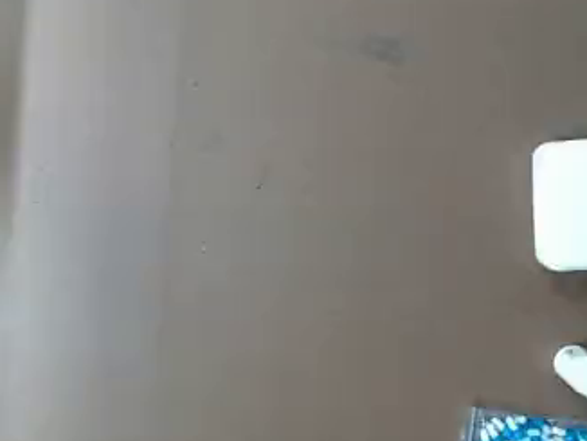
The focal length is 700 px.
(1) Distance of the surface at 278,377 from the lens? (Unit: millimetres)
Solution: Somewhere near 622 millimetres.
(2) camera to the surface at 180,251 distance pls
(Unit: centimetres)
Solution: I'd say 61.0 centimetres.
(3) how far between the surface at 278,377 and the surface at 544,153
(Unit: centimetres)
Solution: 30.1 centimetres or so.
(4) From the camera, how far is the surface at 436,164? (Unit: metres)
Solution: The depth is 0.605 metres.
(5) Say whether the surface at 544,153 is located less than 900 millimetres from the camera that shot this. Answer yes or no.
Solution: Yes.
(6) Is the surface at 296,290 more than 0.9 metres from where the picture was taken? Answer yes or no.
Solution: No.
